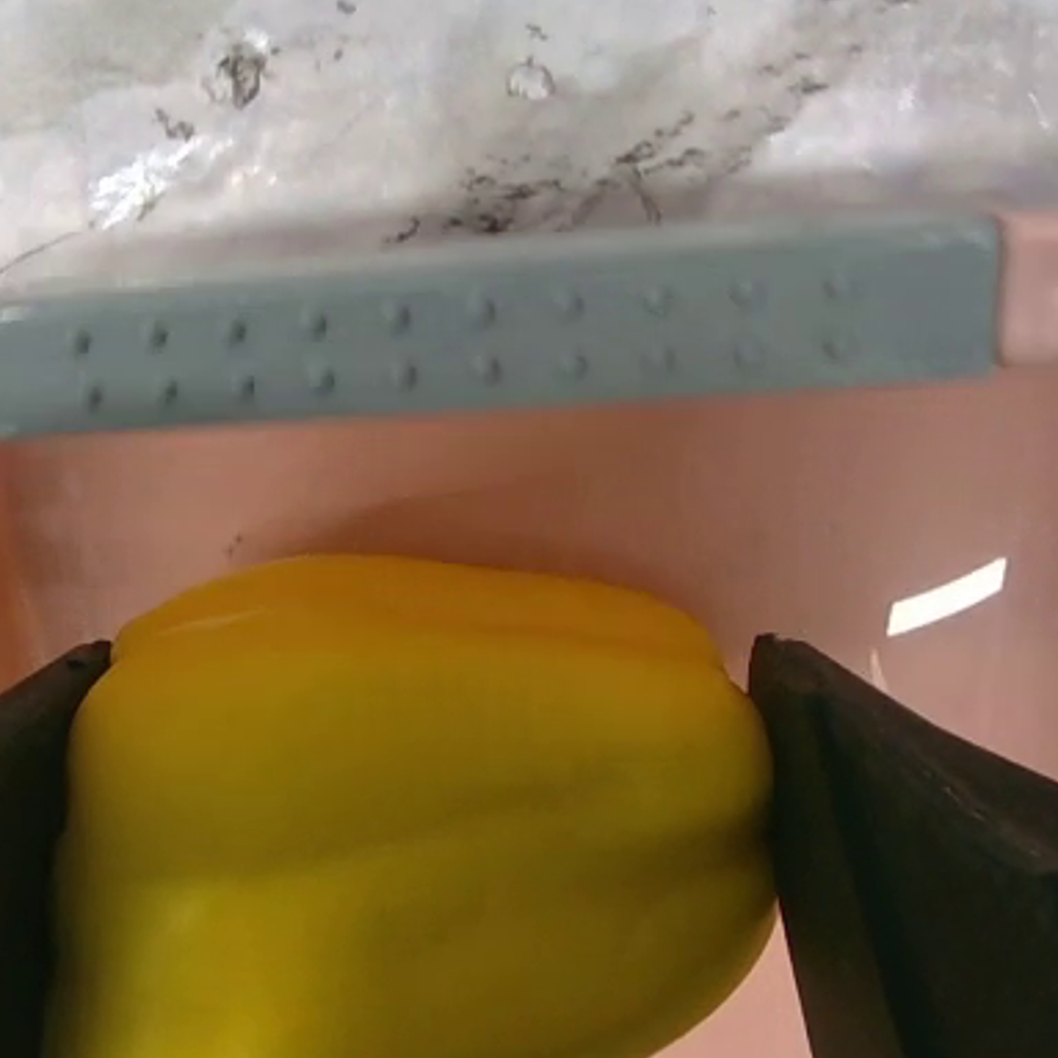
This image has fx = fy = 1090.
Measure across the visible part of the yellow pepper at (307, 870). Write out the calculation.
True span ~ 7.8 cm
Edge pixels: (59, 870), (766, 870)
Span in pixels = 766 - 59 = 707 px
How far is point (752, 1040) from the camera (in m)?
0.203
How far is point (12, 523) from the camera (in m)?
0.180
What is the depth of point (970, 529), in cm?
16.4
